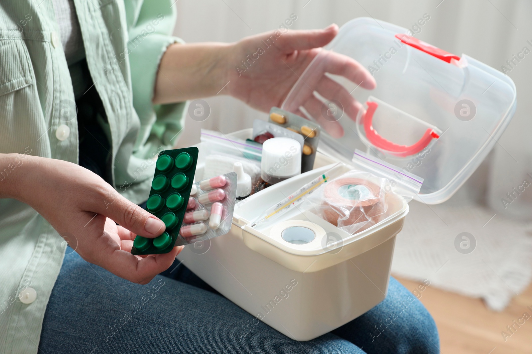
[request] Does the red latch lie beyond 100cm of the camera? Reply YES or NO.
[reply] NO
[request] In terms of depth, which comes first from the camera: the bandage roll in plastic bag located at x=351, y=200 or the plastic lid located at x=412, y=106? Reply in plain English.
[reply] Of the plastic lid located at x=412, y=106 and the bandage roll in plastic bag located at x=351, y=200, the one nearer the lens is the bandage roll in plastic bag.
[request] What is the depth value of the first aid kit? Reply in plain English.
[reply] From where the picture was taken, the first aid kit is about 58.4cm away.
